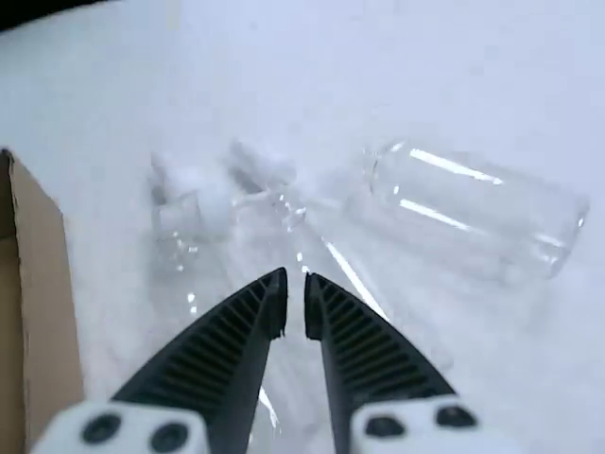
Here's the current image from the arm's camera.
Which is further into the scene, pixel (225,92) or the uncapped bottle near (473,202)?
Pixel (225,92).
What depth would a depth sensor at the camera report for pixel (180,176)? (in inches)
9.7 in.
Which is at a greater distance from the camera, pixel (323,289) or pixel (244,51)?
Pixel (244,51).
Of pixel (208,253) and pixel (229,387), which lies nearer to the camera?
Pixel (229,387).
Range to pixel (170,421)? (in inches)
2.9 in.
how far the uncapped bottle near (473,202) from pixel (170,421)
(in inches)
8.7 in.
